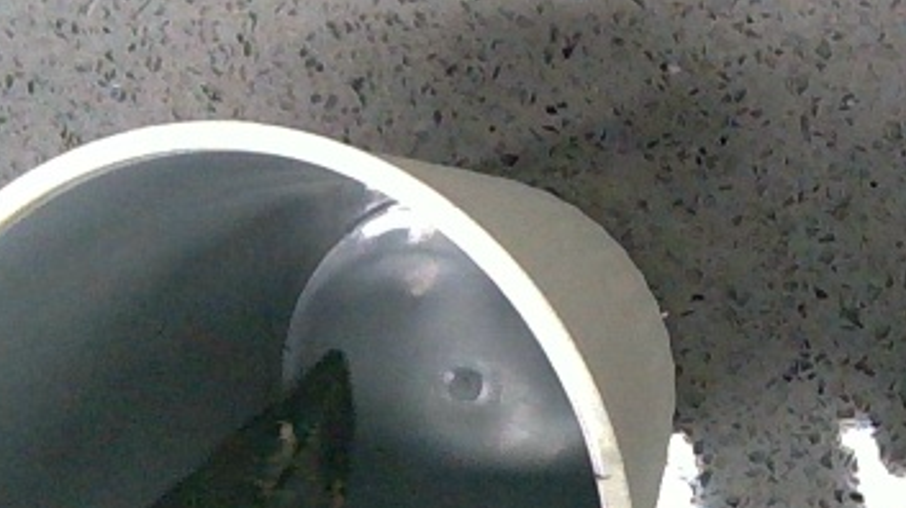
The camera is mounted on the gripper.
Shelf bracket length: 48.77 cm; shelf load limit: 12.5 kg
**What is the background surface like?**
Grey, stone-like surface

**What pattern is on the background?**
Small dark speckles

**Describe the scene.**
A round, open container with a pale rim and a dark grey inside fills the lower left of the view. A dark, pointed shape shows inside it, near a small round mark on the bottom. Behind it is a grey surface with dark flecks and bright glare at the lower right.

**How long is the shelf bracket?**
48.77 cm

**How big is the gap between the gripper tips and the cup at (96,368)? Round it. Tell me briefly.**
The distance separating the cup at (96,368) from the fingertips is 0.08 meters.

